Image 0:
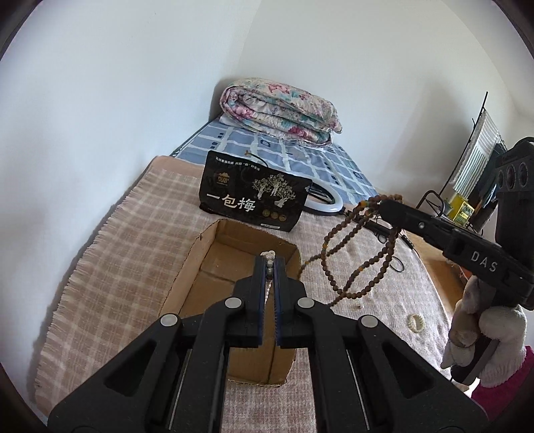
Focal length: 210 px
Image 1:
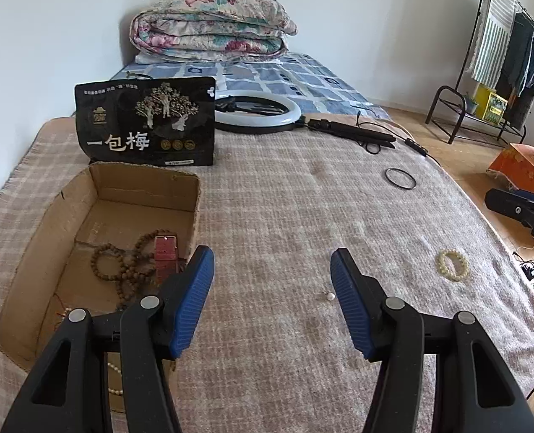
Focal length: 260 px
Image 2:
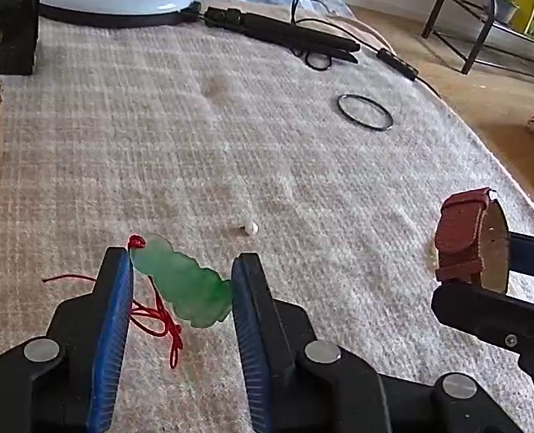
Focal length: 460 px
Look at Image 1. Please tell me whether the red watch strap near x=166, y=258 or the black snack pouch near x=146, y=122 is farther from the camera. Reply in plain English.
That would be the black snack pouch.
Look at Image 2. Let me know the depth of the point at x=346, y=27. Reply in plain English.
Close to 28.2 inches.
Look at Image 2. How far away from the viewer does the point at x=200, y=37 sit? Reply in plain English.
Somewhere near 20.4 inches.
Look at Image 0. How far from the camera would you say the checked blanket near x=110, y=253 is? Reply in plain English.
About 11.4 inches from the camera.
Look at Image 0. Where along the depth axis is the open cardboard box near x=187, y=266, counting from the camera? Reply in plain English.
Its depth is about 11.2 inches.
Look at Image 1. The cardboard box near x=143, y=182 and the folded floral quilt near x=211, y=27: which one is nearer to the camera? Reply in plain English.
The cardboard box, by the look of it.
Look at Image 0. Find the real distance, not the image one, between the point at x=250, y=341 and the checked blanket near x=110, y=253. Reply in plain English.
Looks like 14.2 inches.
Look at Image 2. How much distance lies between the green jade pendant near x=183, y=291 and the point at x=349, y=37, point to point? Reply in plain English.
Straight line: 25.6 inches.
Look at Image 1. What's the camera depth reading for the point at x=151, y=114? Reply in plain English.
The camera is 13.4 inches from the point at x=151, y=114.
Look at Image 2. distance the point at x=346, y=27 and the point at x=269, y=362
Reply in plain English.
Roughly 28.8 inches.
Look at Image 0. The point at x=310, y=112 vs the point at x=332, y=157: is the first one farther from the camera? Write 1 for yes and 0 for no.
0
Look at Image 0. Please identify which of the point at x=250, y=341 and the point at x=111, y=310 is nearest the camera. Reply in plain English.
Should be the point at x=250, y=341.
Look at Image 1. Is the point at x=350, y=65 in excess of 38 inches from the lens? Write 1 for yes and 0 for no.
1
